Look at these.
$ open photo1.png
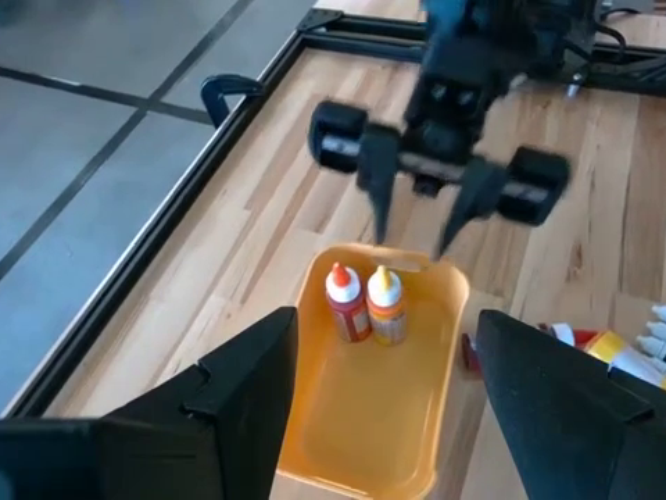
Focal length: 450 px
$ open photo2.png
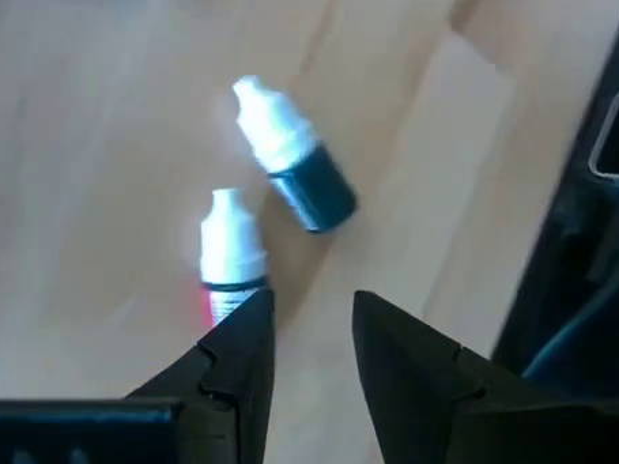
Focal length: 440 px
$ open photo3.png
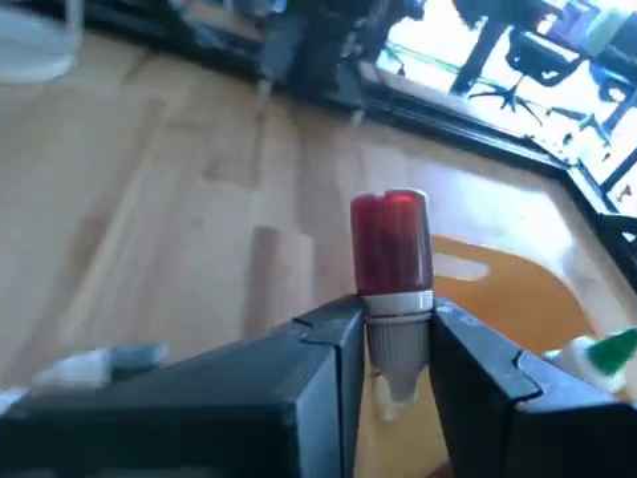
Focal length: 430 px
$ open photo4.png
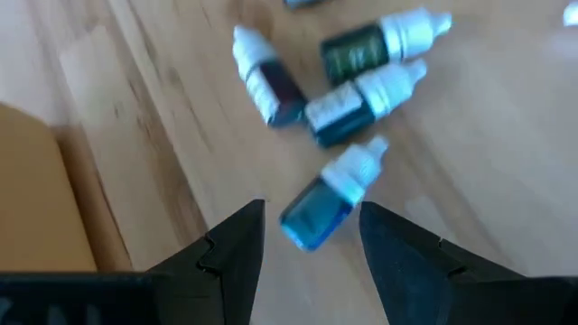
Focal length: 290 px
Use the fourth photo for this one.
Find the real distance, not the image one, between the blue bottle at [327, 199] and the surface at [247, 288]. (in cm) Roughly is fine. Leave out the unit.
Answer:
4
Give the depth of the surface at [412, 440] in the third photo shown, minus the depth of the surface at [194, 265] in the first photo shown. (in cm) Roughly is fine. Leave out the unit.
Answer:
-31
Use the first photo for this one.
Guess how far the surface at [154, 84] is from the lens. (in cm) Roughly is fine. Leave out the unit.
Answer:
222
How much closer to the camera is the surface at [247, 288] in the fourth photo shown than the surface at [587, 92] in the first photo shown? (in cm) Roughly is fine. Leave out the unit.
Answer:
52
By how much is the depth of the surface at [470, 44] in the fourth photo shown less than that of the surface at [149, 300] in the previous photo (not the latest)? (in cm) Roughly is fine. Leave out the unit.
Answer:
14
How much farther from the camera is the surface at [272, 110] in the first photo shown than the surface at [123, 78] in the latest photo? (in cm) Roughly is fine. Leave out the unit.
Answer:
52
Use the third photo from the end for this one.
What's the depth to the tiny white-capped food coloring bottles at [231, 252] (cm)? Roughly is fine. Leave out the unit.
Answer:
12
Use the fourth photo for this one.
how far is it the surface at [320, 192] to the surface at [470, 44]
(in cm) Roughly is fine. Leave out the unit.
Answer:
8
